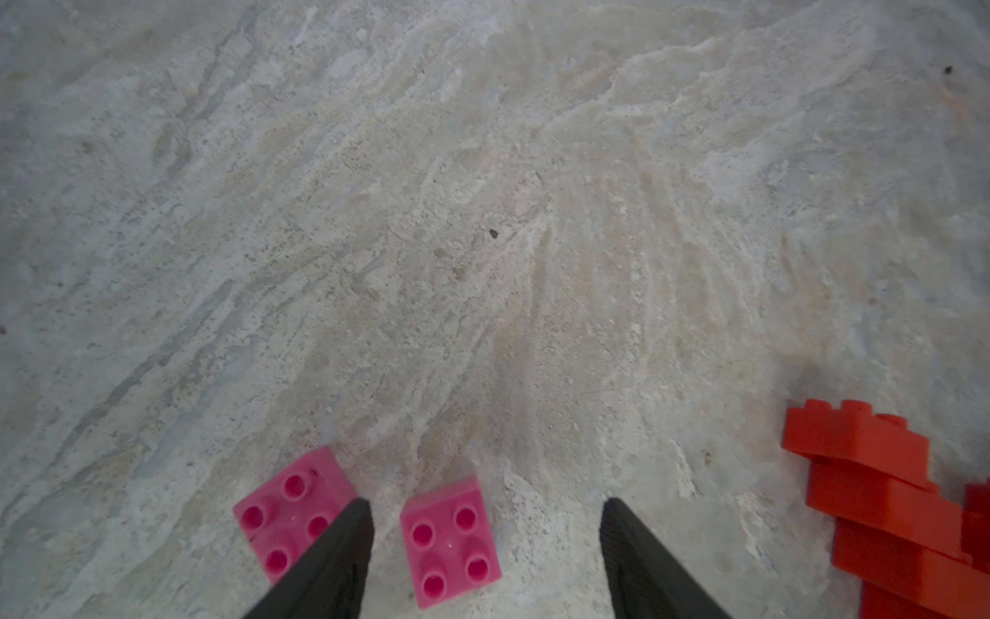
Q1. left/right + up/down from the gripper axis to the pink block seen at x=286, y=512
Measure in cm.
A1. left 7.3 centimetres, then down 2.8 centimetres

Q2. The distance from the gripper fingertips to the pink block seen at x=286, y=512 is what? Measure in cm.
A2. 8.0 centimetres

